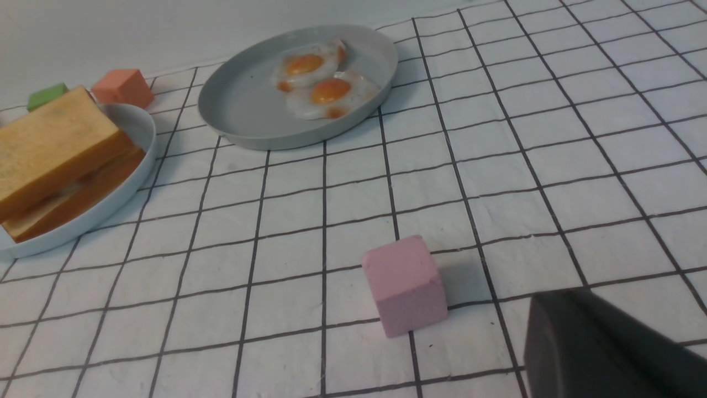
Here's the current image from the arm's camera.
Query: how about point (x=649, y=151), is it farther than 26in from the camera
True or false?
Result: False.
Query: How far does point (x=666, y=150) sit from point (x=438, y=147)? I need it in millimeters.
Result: roughly 148mm
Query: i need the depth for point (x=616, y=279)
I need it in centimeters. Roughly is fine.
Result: Point (x=616, y=279) sits about 27cm away.
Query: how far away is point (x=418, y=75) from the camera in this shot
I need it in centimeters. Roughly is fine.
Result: That's 45cm.
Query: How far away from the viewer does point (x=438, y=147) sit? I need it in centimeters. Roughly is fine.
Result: Maybe 37cm.
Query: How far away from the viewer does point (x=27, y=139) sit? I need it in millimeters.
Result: Maybe 416mm.
